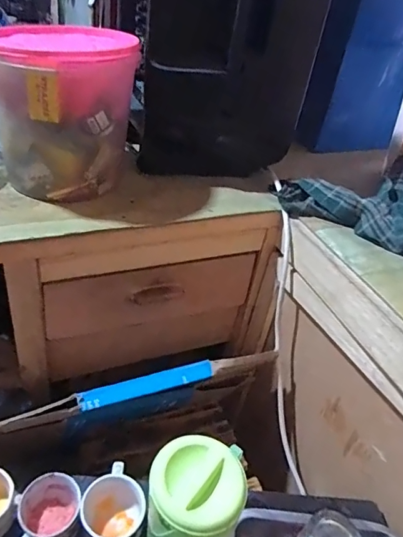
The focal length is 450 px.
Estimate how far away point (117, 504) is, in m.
0.588
